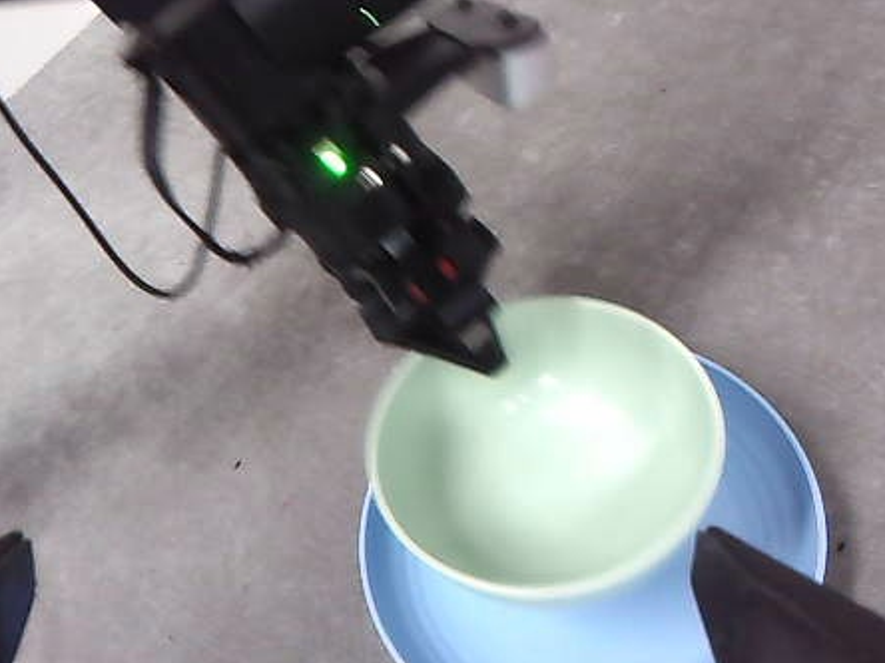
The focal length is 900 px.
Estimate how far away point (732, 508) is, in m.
0.401
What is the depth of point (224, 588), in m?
0.461
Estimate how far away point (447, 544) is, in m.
0.365
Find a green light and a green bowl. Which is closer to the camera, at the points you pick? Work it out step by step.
Green light: at (327, 152), depth ≈ 30.2 cm
Green bowl: at (549, 476), depth ≈ 38.0 cm
Comparison: 30.2 < 38.0
Closer: green light
